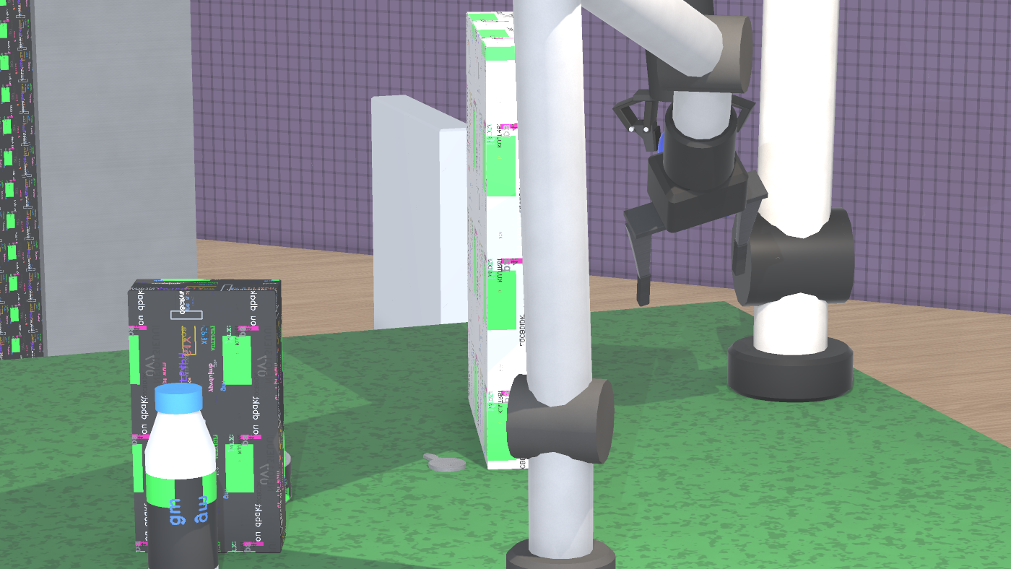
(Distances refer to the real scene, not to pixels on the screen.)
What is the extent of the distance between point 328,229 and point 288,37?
15.98 inches

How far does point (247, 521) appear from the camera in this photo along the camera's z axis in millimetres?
1951

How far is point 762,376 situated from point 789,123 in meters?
0.205

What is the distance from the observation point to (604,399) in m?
1.814

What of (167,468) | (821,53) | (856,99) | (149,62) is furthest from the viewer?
(856,99)

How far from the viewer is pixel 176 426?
184.7 centimetres

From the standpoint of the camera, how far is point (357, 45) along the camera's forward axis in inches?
234.66

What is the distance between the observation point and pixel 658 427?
2269 millimetres

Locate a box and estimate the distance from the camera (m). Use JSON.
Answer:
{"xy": [237, 395], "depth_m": 1.933}

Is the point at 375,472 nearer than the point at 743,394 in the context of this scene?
Yes

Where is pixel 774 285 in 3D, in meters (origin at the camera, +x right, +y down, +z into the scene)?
(0.214, 0.001, 2.330)

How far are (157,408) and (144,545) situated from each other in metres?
0.144

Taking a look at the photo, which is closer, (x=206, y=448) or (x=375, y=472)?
(x=206, y=448)

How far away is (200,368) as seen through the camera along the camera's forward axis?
192.9 cm

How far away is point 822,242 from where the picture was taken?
232.9 cm

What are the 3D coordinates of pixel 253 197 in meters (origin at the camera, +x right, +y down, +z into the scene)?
(-0.528, -0.183, 6.136)

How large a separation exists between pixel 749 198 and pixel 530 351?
39.5cm

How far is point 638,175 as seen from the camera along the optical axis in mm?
5752

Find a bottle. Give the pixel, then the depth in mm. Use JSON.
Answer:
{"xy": [180, 482], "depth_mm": 1848}
